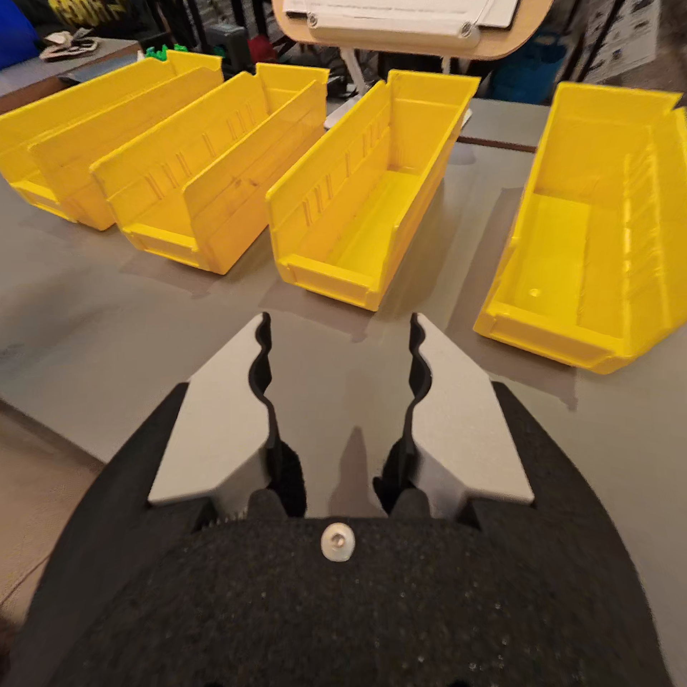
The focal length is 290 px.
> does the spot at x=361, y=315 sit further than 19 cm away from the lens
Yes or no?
yes
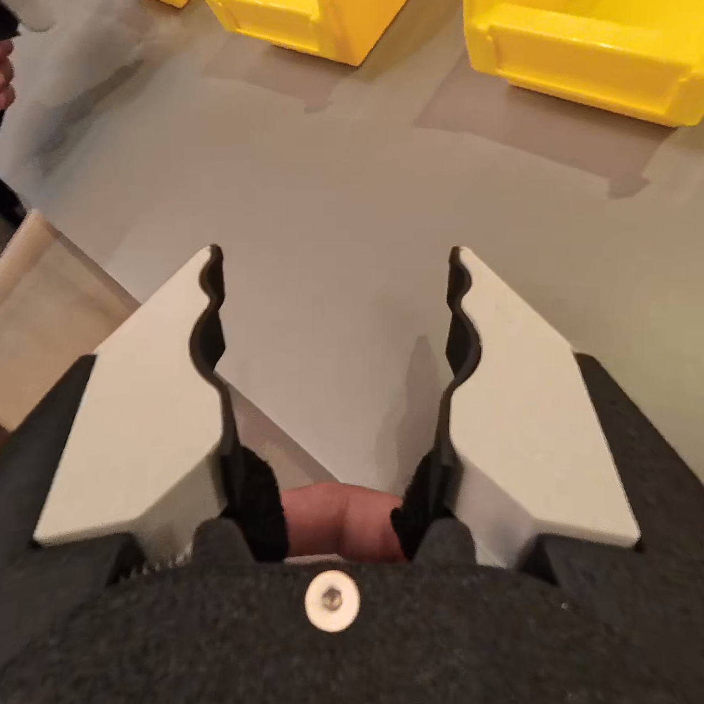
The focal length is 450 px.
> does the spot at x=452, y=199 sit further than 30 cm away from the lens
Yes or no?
no
